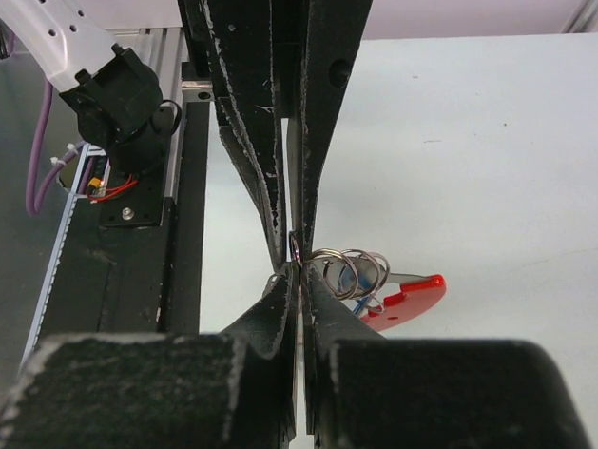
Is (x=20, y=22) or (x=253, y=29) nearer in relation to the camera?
(x=253, y=29)

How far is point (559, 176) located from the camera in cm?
49.6

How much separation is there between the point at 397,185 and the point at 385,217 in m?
0.054

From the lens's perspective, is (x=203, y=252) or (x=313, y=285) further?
(x=203, y=252)

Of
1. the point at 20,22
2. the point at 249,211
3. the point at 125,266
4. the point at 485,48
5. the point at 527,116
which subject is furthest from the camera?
the point at 485,48

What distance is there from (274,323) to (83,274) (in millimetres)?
398

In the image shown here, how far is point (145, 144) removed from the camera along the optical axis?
44.3 centimetres

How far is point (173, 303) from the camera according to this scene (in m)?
0.403

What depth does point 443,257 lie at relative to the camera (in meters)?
0.433

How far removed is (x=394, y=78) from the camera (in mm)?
595

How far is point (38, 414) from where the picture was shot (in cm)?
3.0

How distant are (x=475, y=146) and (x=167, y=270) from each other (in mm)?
444

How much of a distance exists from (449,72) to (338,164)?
0.275 meters

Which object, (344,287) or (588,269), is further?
(588,269)

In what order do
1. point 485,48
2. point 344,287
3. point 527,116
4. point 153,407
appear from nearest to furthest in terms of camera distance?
point 153,407 → point 344,287 → point 527,116 → point 485,48

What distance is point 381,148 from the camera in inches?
20.39

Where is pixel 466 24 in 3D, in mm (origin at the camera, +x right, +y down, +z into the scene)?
(315, -377, 692)

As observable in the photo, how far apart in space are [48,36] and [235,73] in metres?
0.312

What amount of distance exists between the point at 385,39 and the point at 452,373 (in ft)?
2.353

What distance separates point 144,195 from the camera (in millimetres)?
457

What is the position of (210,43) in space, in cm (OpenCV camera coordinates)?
(-3.1, -6.4, 13.1)

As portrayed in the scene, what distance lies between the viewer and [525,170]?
1.645 ft

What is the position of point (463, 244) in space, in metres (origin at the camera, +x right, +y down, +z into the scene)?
(0.197, 0.024, 0.442)
